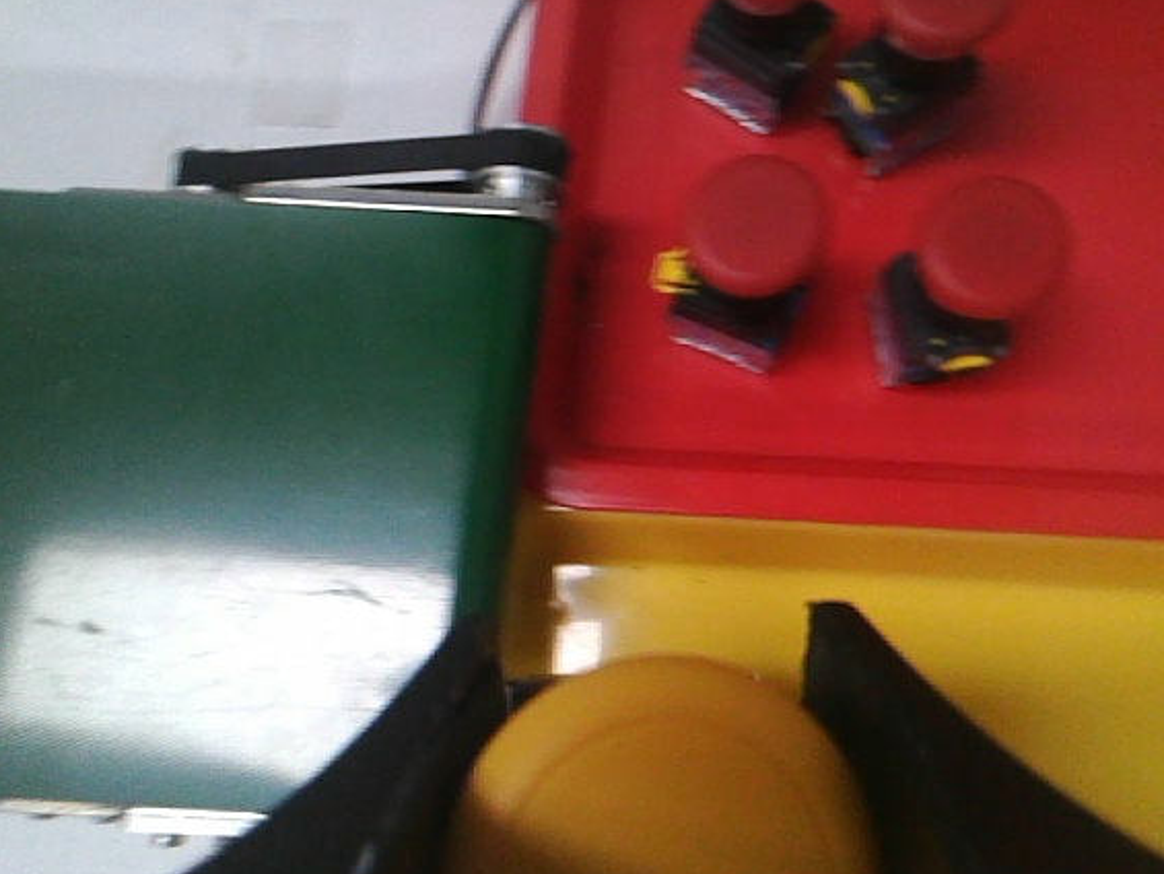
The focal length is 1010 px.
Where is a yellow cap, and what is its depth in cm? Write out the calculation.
Pixel: (664, 796)
Edge pixels: (464, 794), (858, 794)
Apparent span = 858 - 464 = 394 px
Real span ~ 3.4 cm
Depth = focal length * real span / apparent span = 1010 * 3.4 / 394 = 8.7 cm
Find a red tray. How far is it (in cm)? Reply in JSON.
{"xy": [1150, 77], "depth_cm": 34.7}
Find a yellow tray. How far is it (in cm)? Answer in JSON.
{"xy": [1140, 668], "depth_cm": 30.2}
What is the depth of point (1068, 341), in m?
0.32
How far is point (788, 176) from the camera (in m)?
0.26
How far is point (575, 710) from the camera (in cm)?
9.4
